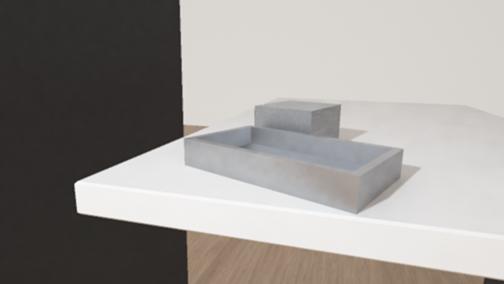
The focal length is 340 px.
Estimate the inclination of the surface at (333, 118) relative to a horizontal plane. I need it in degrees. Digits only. 90
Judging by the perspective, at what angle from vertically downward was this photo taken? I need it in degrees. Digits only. 77
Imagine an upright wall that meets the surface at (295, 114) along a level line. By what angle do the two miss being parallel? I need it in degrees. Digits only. 0
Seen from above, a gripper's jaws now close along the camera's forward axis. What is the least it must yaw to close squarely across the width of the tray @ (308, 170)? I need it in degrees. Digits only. 39
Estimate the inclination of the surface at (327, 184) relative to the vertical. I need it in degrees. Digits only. 0
